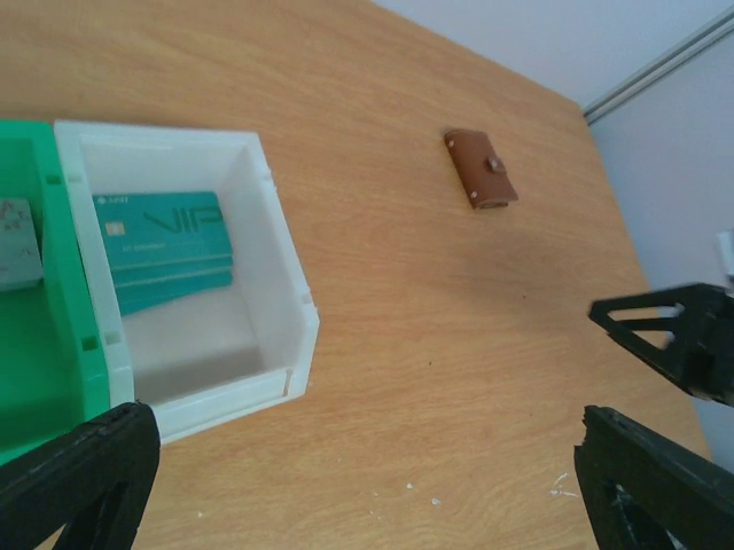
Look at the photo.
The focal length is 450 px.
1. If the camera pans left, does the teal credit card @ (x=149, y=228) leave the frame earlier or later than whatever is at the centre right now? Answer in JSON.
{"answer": "later"}
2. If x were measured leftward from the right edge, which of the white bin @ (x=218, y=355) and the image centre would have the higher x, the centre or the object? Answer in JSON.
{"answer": "the object"}
